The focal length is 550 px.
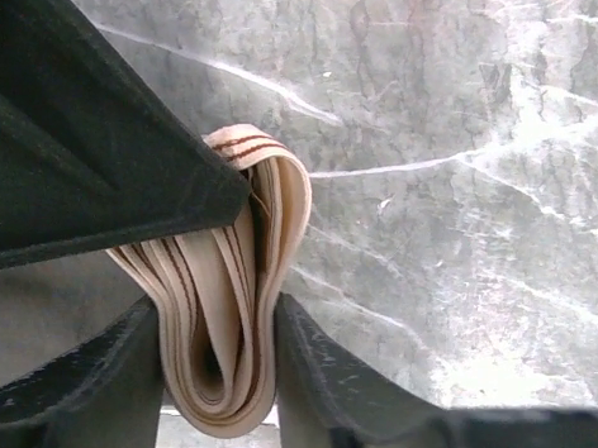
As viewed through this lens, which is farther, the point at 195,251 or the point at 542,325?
the point at 542,325

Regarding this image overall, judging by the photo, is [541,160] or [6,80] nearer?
[6,80]

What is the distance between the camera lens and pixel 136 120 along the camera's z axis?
0.388 feet

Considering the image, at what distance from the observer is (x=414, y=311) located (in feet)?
0.58

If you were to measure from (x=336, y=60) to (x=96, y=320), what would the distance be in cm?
11.6

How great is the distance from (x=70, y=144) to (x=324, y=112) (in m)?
0.09

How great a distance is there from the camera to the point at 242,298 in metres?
0.14

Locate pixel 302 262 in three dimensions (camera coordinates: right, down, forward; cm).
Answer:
(0.1, 1.3, 17.8)

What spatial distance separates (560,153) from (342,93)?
0.07 meters

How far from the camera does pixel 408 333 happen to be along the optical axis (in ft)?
0.58

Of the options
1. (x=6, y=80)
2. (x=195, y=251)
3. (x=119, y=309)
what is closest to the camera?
(x=6, y=80)

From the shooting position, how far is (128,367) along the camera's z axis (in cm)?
9.6

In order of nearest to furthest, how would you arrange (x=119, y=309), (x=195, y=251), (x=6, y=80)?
(x=6, y=80)
(x=195, y=251)
(x=119, y=309)

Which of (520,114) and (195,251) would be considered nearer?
(195,251)

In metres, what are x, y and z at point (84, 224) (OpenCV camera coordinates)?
(-0.046, 0.000, 0.113)

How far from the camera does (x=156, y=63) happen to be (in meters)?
0.18

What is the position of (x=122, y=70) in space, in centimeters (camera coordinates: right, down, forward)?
(-3.7, -3.2, 11.3)

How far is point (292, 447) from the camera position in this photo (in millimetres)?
99

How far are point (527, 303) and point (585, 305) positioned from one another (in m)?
0.02

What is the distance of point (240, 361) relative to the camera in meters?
0.14

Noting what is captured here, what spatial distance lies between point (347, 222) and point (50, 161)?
0.320ft

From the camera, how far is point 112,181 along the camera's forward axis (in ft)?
0.38
